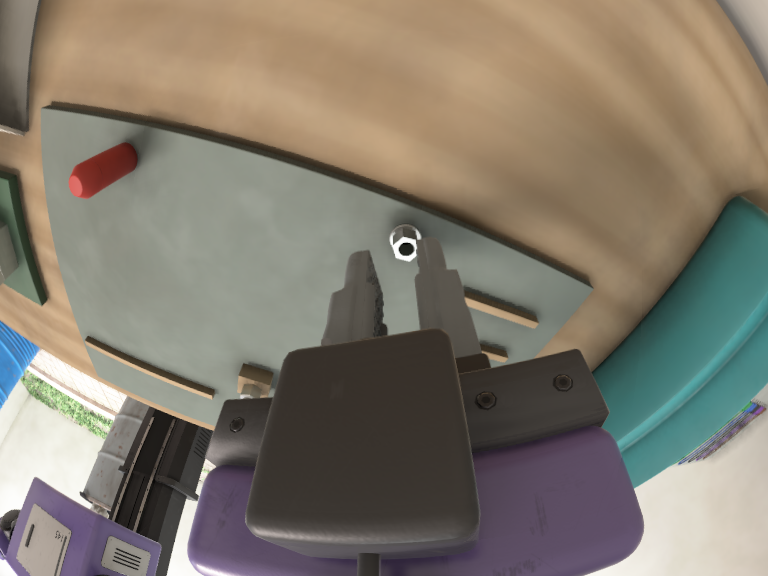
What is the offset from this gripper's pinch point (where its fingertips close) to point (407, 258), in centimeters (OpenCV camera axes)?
(0.6, -0.6, 1.7)

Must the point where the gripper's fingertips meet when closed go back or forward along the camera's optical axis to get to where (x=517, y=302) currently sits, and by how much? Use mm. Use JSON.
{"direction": "forward", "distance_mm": 51}

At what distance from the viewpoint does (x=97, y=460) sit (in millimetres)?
1193

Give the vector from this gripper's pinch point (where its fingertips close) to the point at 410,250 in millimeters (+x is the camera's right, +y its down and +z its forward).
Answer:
(7, -11, 19)

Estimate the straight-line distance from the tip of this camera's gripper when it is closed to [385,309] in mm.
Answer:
60

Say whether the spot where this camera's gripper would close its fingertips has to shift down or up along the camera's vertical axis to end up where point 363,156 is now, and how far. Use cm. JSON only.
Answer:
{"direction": "up", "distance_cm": 6.0}

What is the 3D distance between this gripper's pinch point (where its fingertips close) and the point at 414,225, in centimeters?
3.3

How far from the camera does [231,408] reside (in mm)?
78

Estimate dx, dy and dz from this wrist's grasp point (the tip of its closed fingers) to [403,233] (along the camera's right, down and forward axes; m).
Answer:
(0.003, -0.019, 0.012)

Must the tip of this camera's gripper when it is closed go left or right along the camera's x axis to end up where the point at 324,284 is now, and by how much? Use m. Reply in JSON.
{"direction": "left", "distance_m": 0.044}

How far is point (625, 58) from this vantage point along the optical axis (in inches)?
4.57

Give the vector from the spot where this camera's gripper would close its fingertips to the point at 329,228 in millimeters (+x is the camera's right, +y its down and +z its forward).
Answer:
(-37, -24, 21)

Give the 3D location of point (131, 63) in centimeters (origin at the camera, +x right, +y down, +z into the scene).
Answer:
(-14.7, -13.0, 11.8)

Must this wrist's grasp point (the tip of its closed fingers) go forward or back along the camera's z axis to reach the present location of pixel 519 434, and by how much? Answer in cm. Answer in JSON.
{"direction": "back", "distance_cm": 10.2}

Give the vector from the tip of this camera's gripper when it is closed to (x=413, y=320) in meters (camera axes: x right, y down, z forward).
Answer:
(0.013, 0.031, 0.061)

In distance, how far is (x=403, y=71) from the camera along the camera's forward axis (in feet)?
0.44

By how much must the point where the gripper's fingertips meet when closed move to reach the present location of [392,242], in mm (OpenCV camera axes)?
(-2, -16, 23)

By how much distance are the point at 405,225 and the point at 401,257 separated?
0.02 meters

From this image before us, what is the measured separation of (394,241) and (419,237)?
0.053ft
